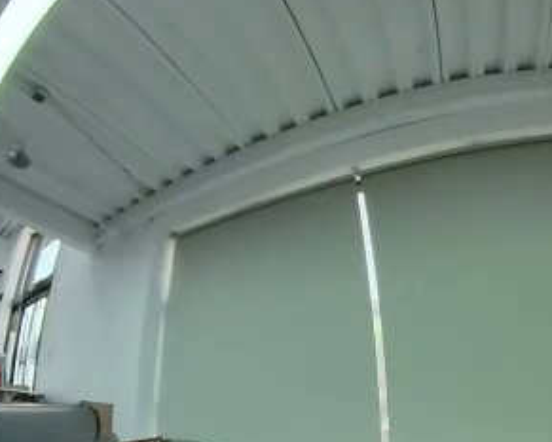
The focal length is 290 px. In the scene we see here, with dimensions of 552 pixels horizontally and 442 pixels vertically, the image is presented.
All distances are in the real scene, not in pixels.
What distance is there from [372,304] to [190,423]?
1.608 metres

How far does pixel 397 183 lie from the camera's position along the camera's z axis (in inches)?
77.67

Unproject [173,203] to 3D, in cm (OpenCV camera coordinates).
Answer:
(-95.2, -18.7, 267.6)

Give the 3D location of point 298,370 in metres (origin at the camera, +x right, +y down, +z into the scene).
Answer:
(0.145, 0.915, 1.590)

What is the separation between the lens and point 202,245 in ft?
8.458

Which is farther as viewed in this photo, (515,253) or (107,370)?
(107,370)

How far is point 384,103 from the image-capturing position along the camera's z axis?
2.007 meters

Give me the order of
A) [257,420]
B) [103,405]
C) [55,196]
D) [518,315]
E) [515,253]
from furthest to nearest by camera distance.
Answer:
[55,196], [103,405], [257,420], [515,253], [518,315]

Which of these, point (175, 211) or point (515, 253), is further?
point (175, 211)

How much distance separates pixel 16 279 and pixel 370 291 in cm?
818.2

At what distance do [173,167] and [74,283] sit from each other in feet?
6.933

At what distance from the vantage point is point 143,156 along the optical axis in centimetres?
247.6

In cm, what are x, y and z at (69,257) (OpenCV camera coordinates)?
(-296.1, 34.4, 361.7)

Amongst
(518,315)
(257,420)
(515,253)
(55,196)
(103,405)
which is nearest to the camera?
(518,315)

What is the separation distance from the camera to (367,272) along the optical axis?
5.697ft

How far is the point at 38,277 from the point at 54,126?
187.89 inches

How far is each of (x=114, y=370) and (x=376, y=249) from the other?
95.43 inches

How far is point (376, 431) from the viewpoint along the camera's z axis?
1.205 meters

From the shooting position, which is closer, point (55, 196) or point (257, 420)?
point (257, 420)

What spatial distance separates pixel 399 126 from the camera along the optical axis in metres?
1.993

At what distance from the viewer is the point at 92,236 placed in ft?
10.462

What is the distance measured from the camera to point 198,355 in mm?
2000

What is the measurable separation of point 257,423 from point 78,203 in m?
2.920
